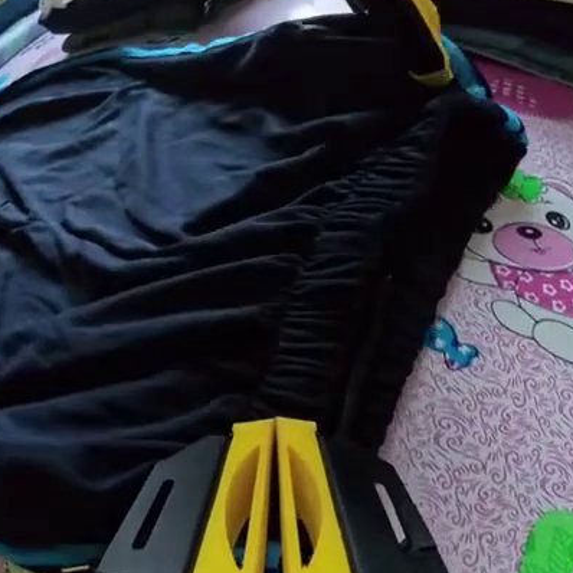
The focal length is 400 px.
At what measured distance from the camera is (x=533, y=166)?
0.849 feet

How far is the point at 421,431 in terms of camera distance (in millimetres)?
169

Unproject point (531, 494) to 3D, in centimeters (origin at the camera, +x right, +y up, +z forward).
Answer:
(11.1, -8.2, 14.3)

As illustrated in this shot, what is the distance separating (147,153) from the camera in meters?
0.327

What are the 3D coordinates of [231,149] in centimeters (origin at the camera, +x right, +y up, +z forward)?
(-4.0, 10.6, 30.9)

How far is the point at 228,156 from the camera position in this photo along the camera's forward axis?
30.3cm

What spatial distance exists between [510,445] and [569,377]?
5.0 centimetres

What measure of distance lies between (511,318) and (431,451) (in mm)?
84

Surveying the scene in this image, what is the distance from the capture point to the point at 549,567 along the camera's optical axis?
122 millimetres

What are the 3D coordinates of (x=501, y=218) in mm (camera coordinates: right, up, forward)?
(129, 49, 234)

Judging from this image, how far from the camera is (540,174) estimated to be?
0.831ft

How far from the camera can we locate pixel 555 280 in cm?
20.4

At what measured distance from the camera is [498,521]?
0.139 m

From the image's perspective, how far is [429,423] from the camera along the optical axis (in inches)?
6.69
